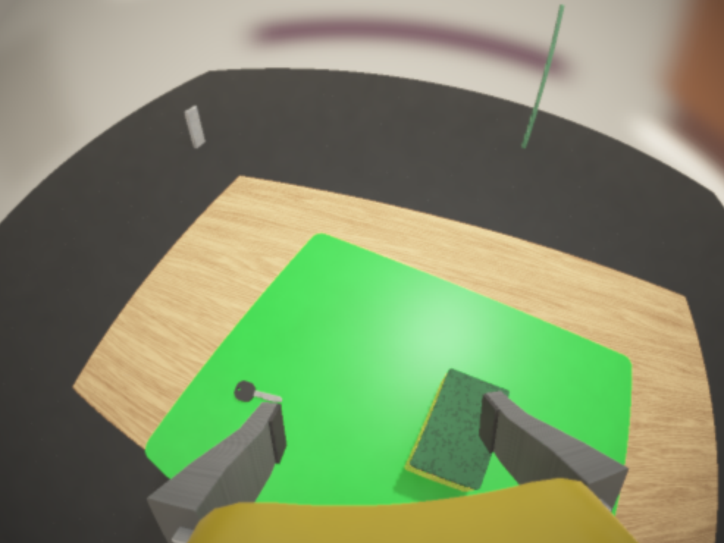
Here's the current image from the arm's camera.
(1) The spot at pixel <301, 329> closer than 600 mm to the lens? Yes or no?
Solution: yes
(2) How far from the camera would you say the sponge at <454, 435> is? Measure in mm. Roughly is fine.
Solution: 277
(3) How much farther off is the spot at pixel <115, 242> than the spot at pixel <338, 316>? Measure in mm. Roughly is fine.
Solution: 1342
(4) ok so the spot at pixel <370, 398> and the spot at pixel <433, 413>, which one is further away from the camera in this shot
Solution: spot at pixel <370, 398>
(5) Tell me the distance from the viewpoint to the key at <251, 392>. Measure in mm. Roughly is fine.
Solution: 336
